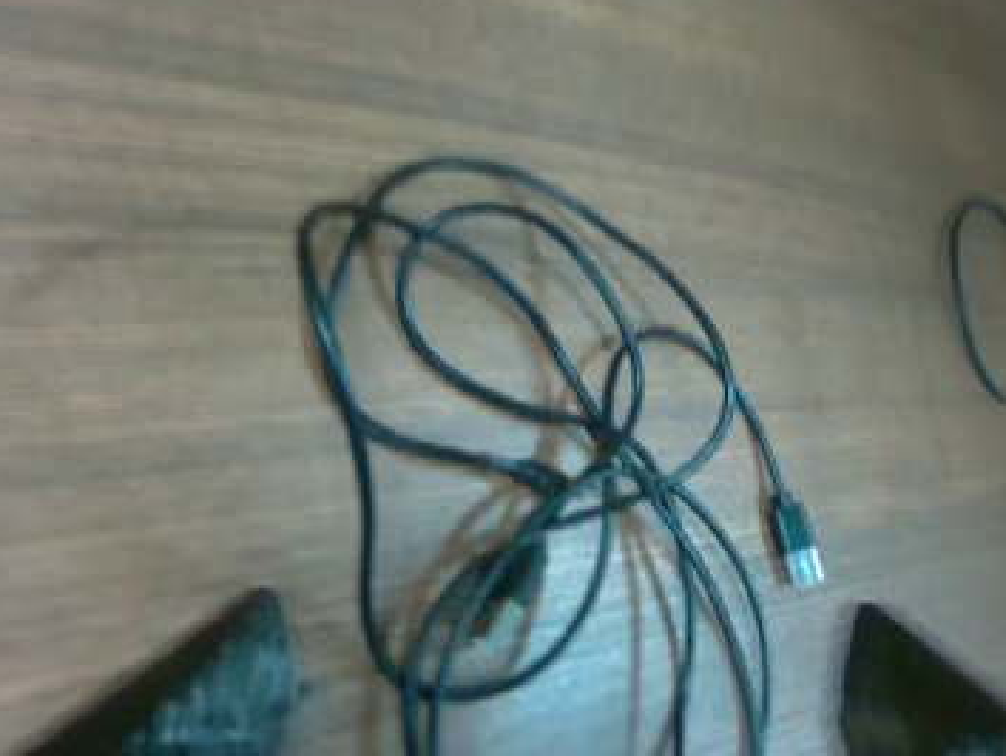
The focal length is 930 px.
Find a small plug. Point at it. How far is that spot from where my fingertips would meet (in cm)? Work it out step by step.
Where the fingertips would meet: pixel (569, 640), depth ≈ 9.5 cm
Small plug: pixel (794, 541), depth ≈ 34.4 cm
Forward = object depth - fingertip depth = 34.4 - 9.5 = 24.9 cm
Right of the fingertips ≈ 8.1 cm
Down from the fingertips ≈ 5.1 cm
Distance = √(forward² + right² + down²) = √(24.9² + 8.1² + 5.1²) = 26.7 cm
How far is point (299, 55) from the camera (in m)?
0.266
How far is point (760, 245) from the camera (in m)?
0.392
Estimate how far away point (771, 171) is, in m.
0.416
